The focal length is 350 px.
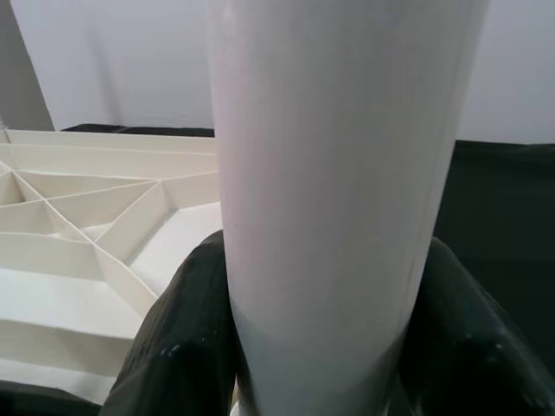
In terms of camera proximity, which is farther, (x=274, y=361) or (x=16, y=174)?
(x=16, y=174)

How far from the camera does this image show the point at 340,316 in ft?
0.181

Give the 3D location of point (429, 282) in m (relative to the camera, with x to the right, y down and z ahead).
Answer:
(0.027, 0.015, 0.063)

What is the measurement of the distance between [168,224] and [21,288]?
0.127 m

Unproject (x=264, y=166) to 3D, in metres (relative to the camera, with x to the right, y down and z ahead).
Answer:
(-0.002, -0.005, 0.051)

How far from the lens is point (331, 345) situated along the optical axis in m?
0.057

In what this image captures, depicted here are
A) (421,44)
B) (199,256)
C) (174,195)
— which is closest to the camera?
(421,44)

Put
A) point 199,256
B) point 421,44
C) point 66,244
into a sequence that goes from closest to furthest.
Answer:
point 421,44 < point 199,256 < point 66,244

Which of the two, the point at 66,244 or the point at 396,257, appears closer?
the point at 396,257

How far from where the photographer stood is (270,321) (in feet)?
0.190

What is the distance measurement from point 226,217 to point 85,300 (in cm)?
25.7

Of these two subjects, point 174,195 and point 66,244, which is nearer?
point 66,244

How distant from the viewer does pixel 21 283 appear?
0.282 meters

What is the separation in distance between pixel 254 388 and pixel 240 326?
0.014 m

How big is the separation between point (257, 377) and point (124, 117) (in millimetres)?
680

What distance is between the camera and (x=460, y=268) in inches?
2.59

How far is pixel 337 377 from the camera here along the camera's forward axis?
60 millimetres

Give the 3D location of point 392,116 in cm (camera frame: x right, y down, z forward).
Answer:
(1.6, -1.2, 5.0)

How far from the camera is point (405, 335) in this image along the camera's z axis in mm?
64

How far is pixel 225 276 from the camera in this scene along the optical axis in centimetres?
6.6

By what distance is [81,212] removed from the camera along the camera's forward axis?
35.1cm

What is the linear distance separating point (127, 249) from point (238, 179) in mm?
282

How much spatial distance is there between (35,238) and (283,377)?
1.024 ft
